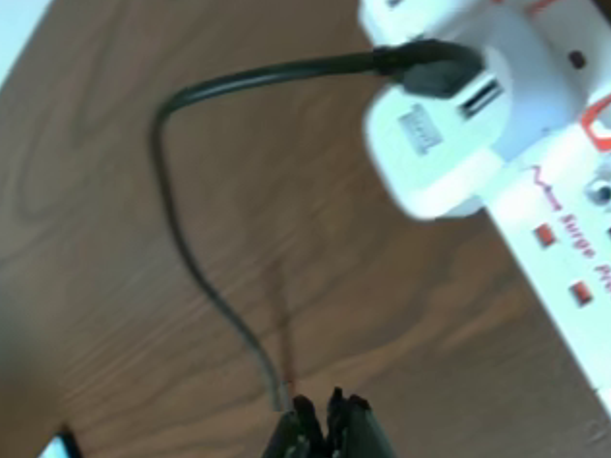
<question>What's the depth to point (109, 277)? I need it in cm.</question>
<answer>42.4 cm</answer>
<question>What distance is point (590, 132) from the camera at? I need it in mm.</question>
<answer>199 mm</answer>
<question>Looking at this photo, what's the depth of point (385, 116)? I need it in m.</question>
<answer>0.210 m</answer>
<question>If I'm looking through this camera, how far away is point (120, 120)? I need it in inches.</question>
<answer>16.2 in</answer>
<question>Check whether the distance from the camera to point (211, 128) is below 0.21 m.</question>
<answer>no</answer>
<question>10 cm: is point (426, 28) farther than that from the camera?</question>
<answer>yes</answer>
